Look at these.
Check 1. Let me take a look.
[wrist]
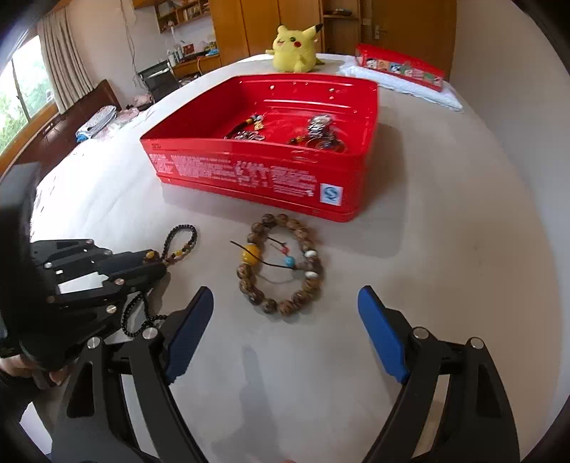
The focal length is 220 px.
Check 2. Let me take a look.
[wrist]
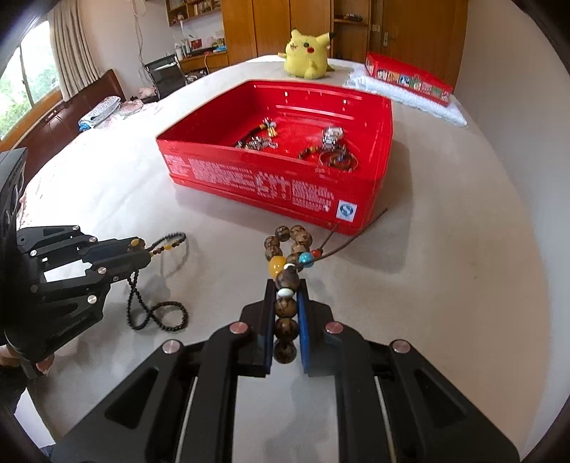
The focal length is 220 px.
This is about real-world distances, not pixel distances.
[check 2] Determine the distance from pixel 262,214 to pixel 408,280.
It's about 15.0 cm.
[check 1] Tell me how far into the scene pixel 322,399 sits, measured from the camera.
About 10.5 cm from the camera.
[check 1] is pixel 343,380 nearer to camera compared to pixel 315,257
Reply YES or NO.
YES
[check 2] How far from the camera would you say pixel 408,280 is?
Looks like 16.5 cm.
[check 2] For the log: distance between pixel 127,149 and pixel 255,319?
Roughly 44.8 cm in a straight line.
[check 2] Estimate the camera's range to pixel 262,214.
Roughly 21.3 cm.
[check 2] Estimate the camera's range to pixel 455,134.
Looks like 33.9 cm.
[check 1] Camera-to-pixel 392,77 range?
It's about 38.7 cm away.
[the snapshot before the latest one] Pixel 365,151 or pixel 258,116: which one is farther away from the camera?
Pixel 258,116 is the farther one.
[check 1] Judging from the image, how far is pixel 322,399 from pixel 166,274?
Looks like 15.6 cm.
